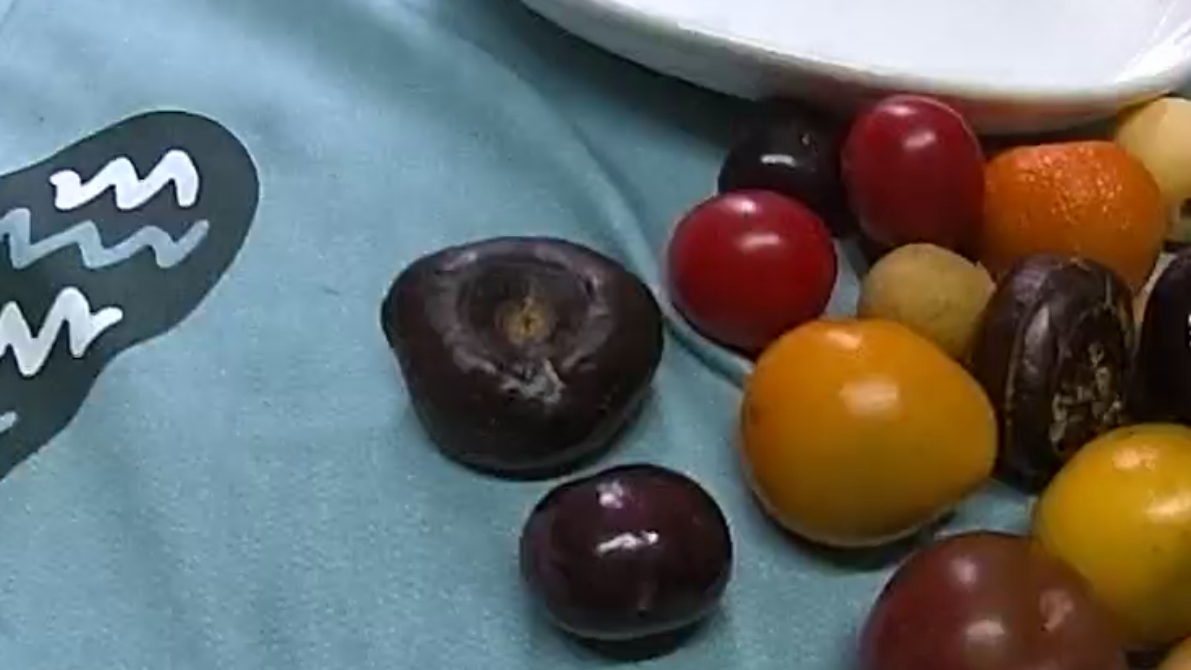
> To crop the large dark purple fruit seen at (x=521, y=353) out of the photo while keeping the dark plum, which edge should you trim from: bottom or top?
top
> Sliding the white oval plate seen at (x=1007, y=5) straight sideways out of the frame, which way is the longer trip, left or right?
left
